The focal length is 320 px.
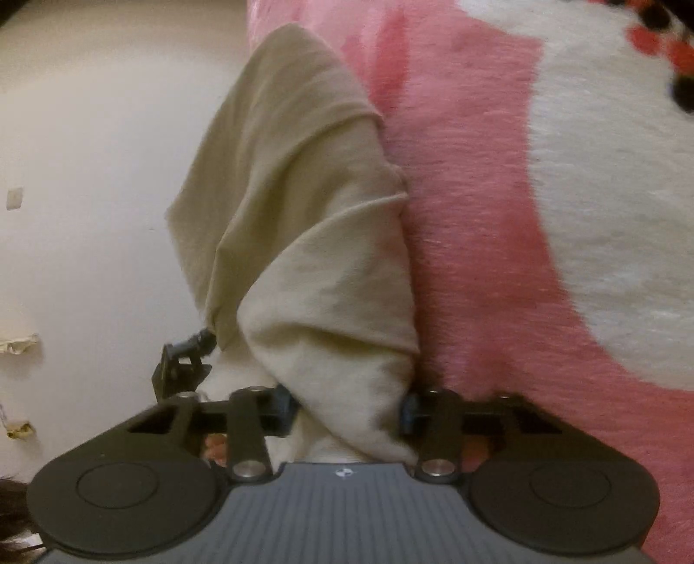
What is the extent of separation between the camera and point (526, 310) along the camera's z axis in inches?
3.43

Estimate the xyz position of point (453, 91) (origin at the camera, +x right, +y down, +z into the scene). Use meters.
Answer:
(0.038, -0.078, 0.100)

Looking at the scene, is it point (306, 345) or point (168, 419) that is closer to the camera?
point (168, 419)

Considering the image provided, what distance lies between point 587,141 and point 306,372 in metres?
0.11

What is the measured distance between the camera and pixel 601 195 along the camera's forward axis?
61 mm

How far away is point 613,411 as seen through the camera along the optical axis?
6.2cm

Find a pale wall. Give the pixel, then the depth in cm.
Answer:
[109,174], 87.1 cm

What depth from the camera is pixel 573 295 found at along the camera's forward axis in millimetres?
72

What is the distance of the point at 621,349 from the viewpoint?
0.06 metres

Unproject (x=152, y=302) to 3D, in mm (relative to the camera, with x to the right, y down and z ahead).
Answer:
(-728, 12, 1028)

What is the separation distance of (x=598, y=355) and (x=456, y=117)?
3.64 inches

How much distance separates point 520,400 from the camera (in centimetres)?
8.6

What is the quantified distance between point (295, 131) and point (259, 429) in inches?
3.95

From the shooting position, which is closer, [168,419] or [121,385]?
[168,419]

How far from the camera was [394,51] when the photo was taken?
0.12 m

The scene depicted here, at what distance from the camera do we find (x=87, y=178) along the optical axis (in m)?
0.83

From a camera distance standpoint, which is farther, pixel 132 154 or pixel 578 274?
pixel 132 154

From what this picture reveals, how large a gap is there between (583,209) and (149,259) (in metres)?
1.23
